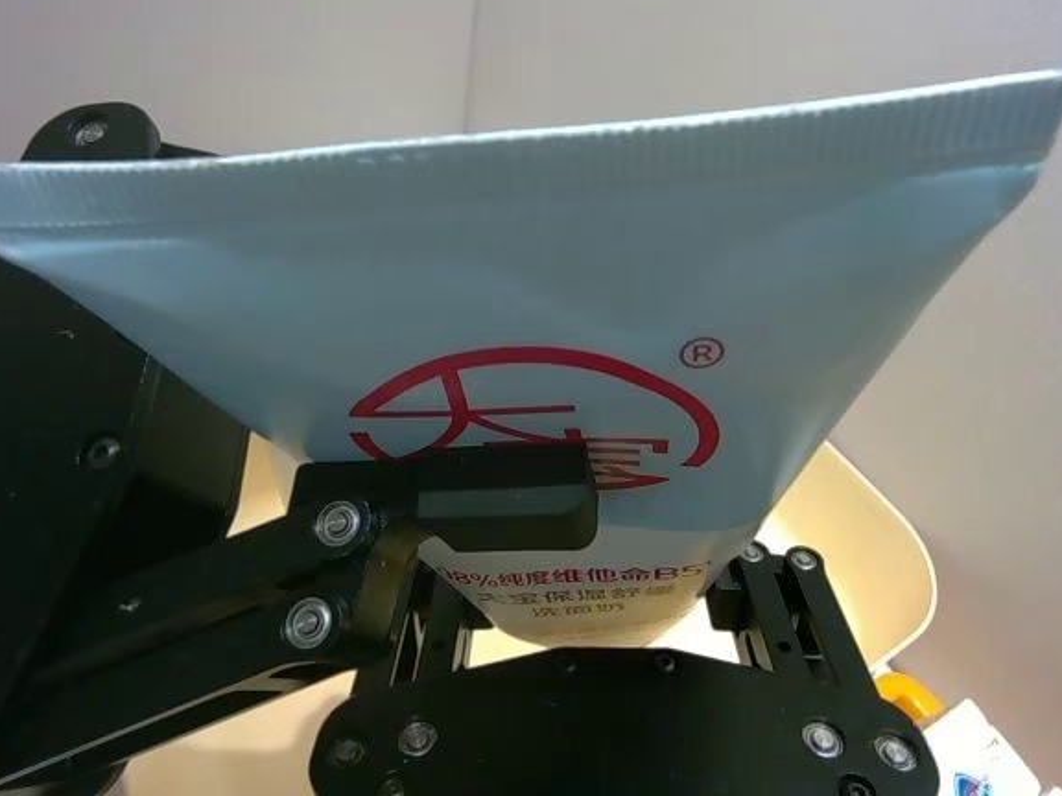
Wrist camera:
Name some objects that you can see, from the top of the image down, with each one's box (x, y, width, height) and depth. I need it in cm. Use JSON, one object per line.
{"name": "beige plastic bin", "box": [125, 440, 812, 356], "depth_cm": 37.0}
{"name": "orange plastic object", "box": [876, 673, 70, 51], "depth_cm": 30.7}
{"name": "white package", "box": [926, 698, 114, 98], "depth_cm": 25.4}

